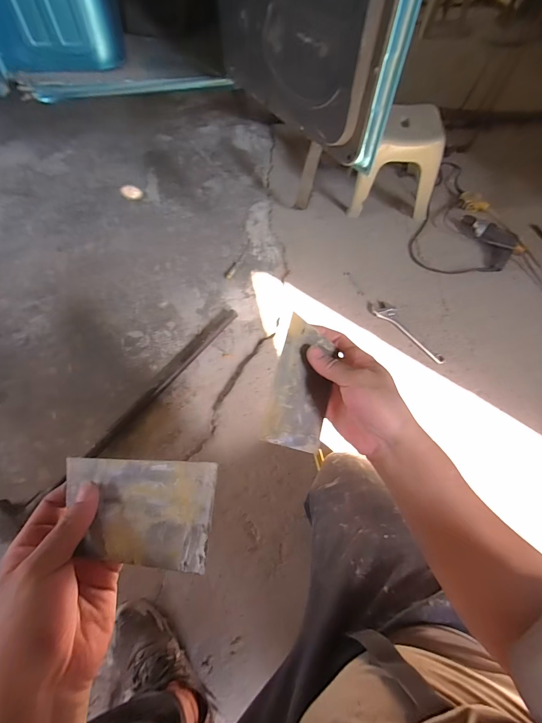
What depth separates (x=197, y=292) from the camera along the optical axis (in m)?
1.207

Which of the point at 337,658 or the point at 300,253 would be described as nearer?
the point at 337,658

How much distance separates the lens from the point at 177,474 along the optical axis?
25.8 centimetres

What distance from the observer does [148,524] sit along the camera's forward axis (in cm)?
25.1

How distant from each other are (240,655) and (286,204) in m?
1.527

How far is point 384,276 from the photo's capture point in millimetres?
1223

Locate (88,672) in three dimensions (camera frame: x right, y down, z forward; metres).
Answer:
(-0.123, 0.208, 0.221)

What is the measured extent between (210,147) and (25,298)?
1.134m

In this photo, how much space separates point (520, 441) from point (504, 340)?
1.093ft

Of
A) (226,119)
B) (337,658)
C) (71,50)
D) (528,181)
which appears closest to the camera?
(337,658)

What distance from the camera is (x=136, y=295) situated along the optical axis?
1175 millimetres

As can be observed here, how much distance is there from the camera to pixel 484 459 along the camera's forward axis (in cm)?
101.5

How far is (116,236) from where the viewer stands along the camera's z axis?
1.320 metres

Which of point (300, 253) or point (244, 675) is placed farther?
point (300, 253)

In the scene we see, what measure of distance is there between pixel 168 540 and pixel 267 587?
652 millimetres

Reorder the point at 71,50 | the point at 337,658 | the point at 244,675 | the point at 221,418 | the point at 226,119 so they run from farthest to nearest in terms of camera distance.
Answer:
the point at 226,119 → the point at 71,50 → the point at 221,418 → the point at 244,675 → the point at 337,658

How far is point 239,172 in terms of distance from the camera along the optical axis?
1.564m

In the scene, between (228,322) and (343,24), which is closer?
(343,24)

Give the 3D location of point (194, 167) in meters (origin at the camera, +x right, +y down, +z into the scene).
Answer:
(-0.365, -0.921, 1.566)

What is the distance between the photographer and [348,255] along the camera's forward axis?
4.207 feet

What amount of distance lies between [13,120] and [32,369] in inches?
58.78

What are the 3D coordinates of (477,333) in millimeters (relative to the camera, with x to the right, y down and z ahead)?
(683, -93, 1089)

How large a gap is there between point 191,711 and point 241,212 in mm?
1515
